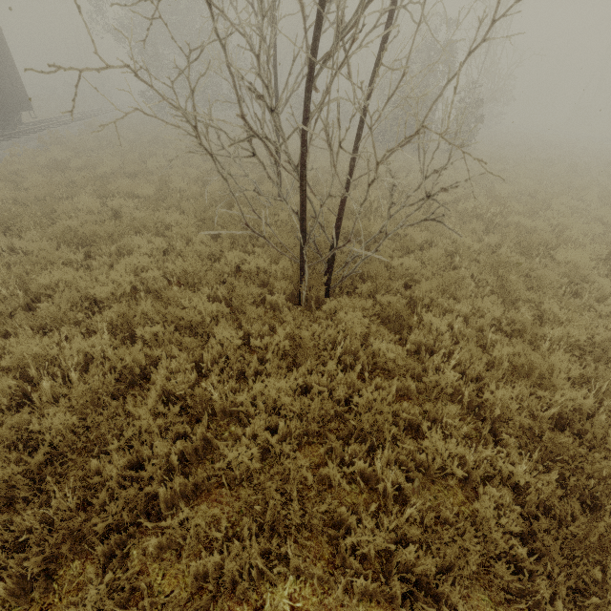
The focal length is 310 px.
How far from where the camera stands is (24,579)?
236 centimetres

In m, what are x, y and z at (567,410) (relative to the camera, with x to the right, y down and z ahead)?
(2.99, 1.19, 3.48)

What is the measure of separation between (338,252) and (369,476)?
17.4ft

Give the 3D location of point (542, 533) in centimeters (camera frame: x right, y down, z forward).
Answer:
(196, 188, 252)

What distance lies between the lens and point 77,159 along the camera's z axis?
12.3 metres

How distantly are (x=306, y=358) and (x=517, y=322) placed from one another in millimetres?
3441

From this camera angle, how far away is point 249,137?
4004 millimetres

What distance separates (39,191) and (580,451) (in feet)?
42.7

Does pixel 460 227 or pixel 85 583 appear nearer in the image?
pixel 85 583

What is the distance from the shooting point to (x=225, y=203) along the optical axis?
9.48 meters

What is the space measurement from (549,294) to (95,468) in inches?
283

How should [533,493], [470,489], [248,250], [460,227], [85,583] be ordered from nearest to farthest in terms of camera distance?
[85,583], [533,493], [470,489], [248,250], [460,227]

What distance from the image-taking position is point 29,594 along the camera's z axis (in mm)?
2383

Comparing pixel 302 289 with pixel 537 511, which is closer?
pixel 537 511

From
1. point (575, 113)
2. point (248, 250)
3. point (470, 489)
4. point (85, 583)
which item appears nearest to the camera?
point (85, 583)

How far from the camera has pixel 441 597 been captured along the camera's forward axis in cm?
231

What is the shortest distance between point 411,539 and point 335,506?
0.69 m

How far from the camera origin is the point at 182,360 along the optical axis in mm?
4012

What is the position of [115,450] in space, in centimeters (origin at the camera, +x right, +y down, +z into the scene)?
(-186, 141, 298)

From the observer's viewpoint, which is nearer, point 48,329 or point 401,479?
point 401,479

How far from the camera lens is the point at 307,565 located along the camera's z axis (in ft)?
7.99
